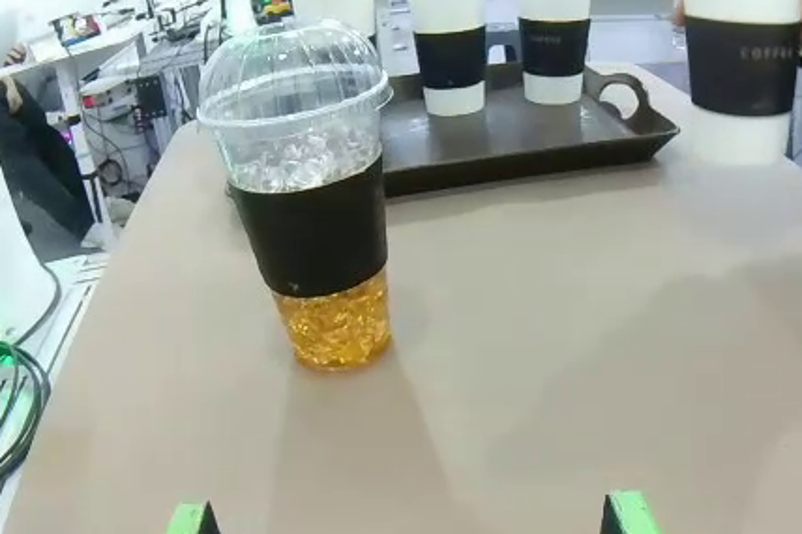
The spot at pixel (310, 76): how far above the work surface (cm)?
It's 15.9 cm up.
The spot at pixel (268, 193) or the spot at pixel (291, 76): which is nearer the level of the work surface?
It's the spot at pixel (268, 193).
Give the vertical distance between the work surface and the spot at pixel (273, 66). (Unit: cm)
It's 16.5 cm up.
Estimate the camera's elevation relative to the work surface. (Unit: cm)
It's 22.4 cm up.
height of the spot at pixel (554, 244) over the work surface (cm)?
It's 0.0 cm up.
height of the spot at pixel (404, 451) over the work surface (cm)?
It's 0.0 cm up.
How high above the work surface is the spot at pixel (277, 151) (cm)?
It's 13.1 cm up.
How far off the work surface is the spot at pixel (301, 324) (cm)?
It's 3.4 cm up.
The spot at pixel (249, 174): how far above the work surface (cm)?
It's 12.0 cm up.
